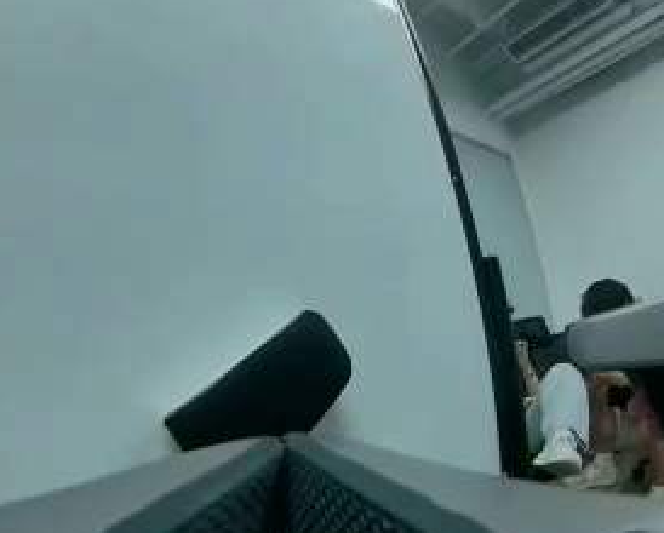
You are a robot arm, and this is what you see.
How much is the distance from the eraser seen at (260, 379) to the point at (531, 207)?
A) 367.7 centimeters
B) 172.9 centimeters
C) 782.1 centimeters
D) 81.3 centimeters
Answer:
A) 367.7 centimeters
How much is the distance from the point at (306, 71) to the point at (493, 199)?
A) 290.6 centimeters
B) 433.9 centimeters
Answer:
A) 290.6 centimeters
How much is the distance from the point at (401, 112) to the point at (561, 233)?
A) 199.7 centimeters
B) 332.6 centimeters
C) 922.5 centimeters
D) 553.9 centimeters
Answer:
B) 332.6 centimeters
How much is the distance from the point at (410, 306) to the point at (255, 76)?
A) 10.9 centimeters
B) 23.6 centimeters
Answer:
B) 23.6 centimeters
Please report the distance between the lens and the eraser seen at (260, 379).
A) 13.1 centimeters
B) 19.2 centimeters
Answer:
B) 19.2 centimeters
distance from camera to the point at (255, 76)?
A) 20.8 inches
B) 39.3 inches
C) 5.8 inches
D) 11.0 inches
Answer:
D) 11.0 inches
